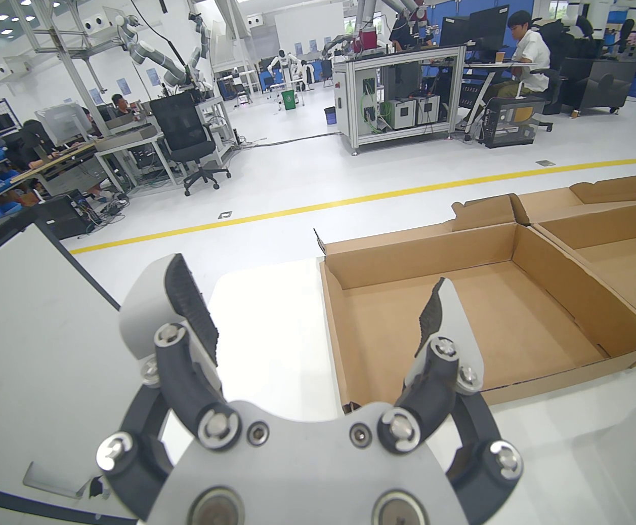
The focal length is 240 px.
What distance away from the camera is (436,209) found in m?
1.83

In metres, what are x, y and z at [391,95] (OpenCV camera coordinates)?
(0.889, -2.008, 2.890)

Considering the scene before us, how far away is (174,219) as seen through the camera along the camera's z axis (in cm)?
238.7

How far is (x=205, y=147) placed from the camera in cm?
274.5

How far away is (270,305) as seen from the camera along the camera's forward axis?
1.359ft

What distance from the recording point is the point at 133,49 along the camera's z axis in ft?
7.99

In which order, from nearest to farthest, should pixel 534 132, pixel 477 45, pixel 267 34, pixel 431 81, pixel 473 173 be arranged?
pixel 473 173 < pixel 477 45 < pixel 534 132 < pixel 431 81 < pixel 267 34

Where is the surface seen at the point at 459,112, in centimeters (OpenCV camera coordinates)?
(181.3, -191.7, 306.5)

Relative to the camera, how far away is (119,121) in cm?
317.1

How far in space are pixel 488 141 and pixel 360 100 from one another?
1.44m

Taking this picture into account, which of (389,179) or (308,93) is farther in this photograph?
(308,93)

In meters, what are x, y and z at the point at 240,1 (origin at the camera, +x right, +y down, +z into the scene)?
(-1.685, -5.687, 4.854)

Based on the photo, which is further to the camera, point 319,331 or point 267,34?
point 267,34

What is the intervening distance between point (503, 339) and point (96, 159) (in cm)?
448.2

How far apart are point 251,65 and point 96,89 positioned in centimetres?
371.5

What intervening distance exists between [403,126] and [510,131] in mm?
1107

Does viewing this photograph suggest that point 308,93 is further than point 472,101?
Yes

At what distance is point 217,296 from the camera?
0.44 meters

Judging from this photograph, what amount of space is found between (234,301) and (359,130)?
9.873 feet

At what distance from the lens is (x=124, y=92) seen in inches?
147.10

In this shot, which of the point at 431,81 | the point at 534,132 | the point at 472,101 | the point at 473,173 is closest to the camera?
the point at 473,173

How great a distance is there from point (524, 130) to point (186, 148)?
3.75m

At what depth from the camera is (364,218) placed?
1.88 m
